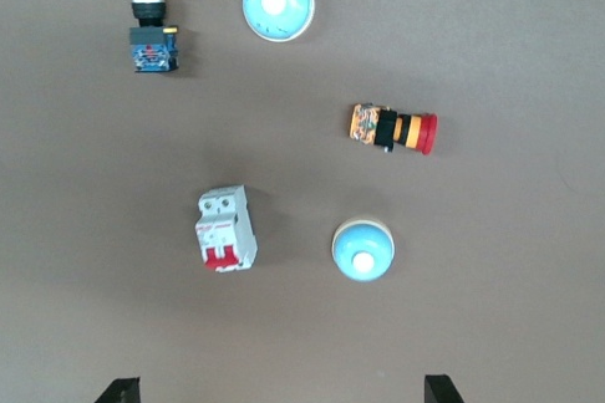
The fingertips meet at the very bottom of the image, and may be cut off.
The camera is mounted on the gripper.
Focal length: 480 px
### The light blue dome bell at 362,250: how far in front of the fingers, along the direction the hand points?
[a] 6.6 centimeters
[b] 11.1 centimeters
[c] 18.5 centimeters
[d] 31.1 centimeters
d

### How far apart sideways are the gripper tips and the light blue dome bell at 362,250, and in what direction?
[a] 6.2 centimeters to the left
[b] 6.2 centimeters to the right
b

